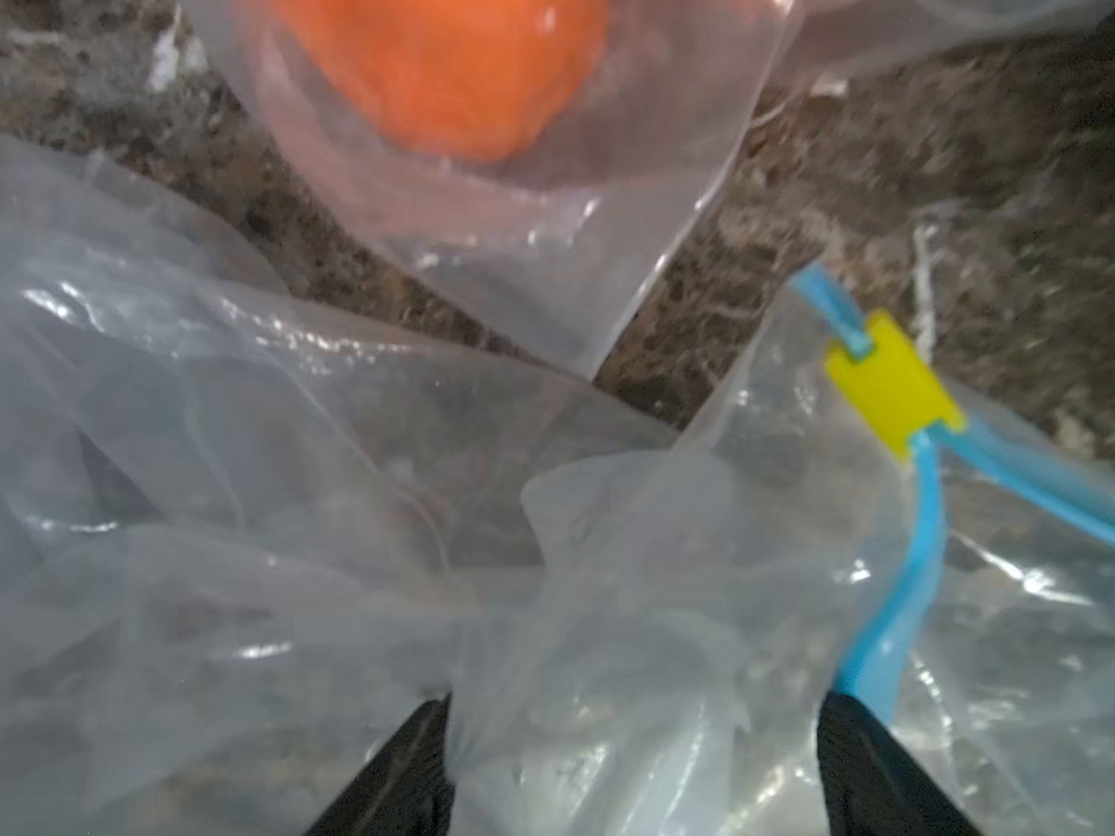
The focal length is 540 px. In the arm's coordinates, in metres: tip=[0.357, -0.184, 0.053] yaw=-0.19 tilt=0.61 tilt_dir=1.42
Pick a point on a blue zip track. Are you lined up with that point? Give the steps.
Blue zip track: pixel (927, 547)
Going straight down, the gripper lands at: (635, 660)
Gap right in the image ≈ 0.069 m
Gap up in the image ≈ 0.024 m
Image right, in the arm's axes = (cos(yaw), sin(yaw)) = (cos(-0.19), sin(-0.19)) = (0.982, -0.189)
Image up, in the arm's axes = (-sin(yaw), cos(yaw)) = (0.189, 0.982)
Move = gap right × image right + gap up × image up = 0.069 × (0.982, -0.189) + 0.024 × (0.189, 0.982) = (0.072, 0.011) m
Target = tip + move = (0.357, -0.184) + (0.072, 0.011) = (0.429, -0.173) m
Distance to move = √(0.072² + 0.011²) = 0.073 m
Lined up (within 0.02 m)? 0.073 ≥ 0.02, so no
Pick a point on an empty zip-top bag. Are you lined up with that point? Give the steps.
Empty zip-top bag: pixel (204, 489)
Going straight down, the gripper lands at: (635, 660)
Gap right in the image ≈ -0.110 m
Gap up in the image ≈ 0.039 m
Image right, in the arm's axes = (cos(yaw), sin(yaw)) = (cos(-0.19), sin(-0.19)) = (0.982, -0.189)
Image up, in the arm's axes = (-sin(yaw), cos(yaw)) = (0.189, 0.982)
Move = gap right × image right + gap up × image up = -0.110 × (0.982, -0.189) + 0.039 × (0.189, 0.982) = (-0.101, 0.059) m
Target = tip + move = (0.357, -0.184) + (-0.101, 0.059) = (0.256, -0.125) m
Distance to move = √((-0.101)² + 0.059²) = 0.117 m
Lined up (within 0.02 m)? 0.117 ≥ 0.02, so no
